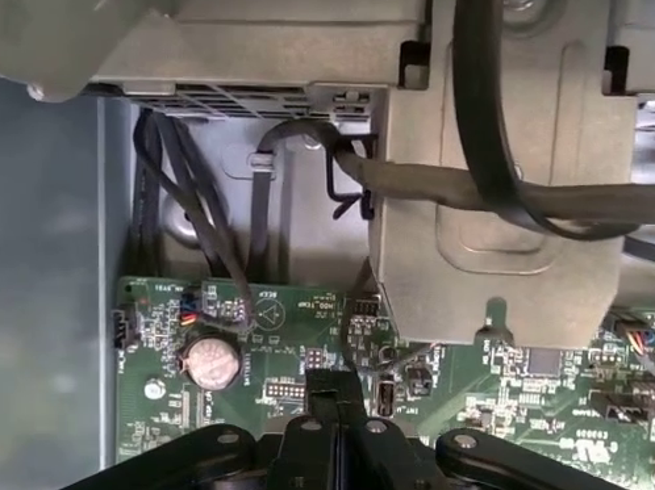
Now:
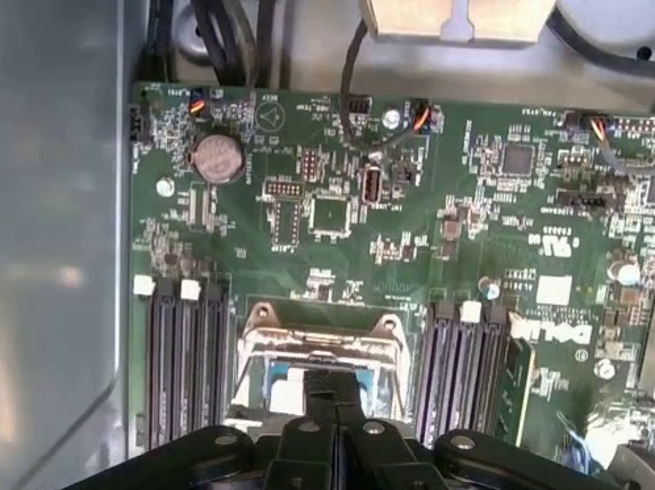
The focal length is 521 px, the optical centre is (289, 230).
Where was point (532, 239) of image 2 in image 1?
[564, 444]
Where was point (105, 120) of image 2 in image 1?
[86, 333]
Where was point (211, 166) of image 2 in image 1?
[205, 372]
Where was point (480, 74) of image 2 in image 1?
hidden
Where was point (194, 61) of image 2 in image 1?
[183, 243]
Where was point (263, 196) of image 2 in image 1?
[264, 398]
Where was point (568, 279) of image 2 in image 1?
hidden
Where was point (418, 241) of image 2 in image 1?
hidden
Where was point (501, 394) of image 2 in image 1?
out of view
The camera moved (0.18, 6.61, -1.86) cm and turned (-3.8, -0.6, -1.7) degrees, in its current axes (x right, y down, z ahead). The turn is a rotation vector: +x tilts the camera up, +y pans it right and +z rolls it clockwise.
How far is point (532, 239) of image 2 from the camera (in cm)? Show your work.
Match in image 1: (564, 444)
Lens distortion: small
With the camera's turn undone = (564, 444) rotated by (3.8, 0.6, 1.7) degrees = (558, 414)
Shift in y = 414 - 239 = 175 px
Pixels from centre = 414 - 230 = 184 px
Depth = (focal length × move down - pixels from centre × move ahead) / shift = (521 × 6.61 - 184 × (-1.86)) / 175 = (3443.81 - (-342.24)) / 175 = 3786.05 / 175 = 21.6 cm
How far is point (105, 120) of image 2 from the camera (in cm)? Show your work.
Match in image 1: (86, 333)
Lens distortion: small
With the camera's turn undone = (86, 333) rotated by (3.8, 0.6, 1.7) degrees = (92, 291)
Shift in y = 291 - 120 = 171 px
Pixels from centre = 291 - 230 = 61 px
Depth = (focal length × move down - pixels from centre × move ahead) / shift = (521 × 6.61 - 61 × (-1.86)) / 171 = (3443.81 - (-113.46)) / 171 = 3557.27 / 171 = 20.8 cm
